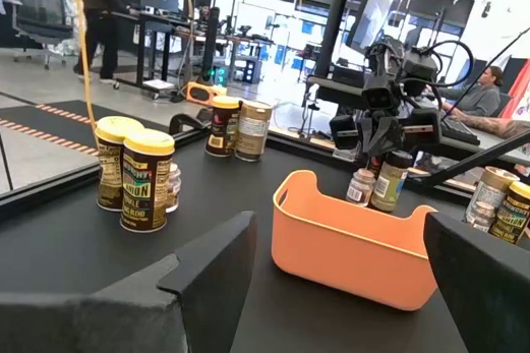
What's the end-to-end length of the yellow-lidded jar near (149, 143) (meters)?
0.115 meters.
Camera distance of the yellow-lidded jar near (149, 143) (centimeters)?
34.2 centimeters.
